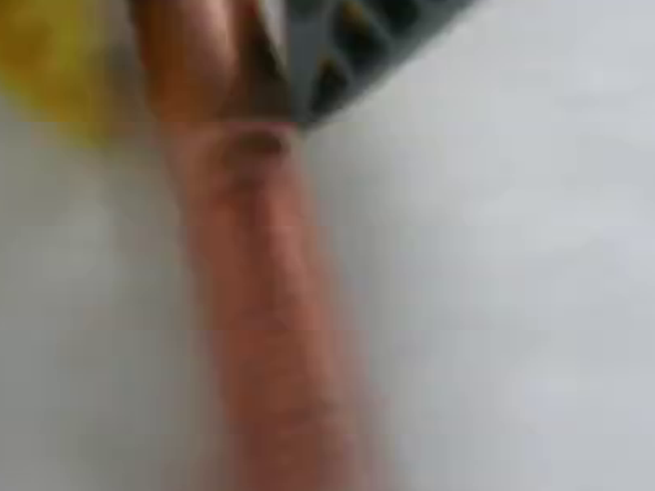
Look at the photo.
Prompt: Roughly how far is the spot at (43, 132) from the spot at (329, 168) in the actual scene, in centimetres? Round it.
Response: 5

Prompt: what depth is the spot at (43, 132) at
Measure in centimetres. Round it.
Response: 12

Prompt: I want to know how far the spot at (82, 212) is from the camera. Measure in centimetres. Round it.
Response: 12

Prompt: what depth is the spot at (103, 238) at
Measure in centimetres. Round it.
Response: 13

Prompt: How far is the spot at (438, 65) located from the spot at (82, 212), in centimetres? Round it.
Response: 6

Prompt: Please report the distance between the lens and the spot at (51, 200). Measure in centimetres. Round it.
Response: 12

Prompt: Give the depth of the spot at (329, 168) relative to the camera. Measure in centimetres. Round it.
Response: 12

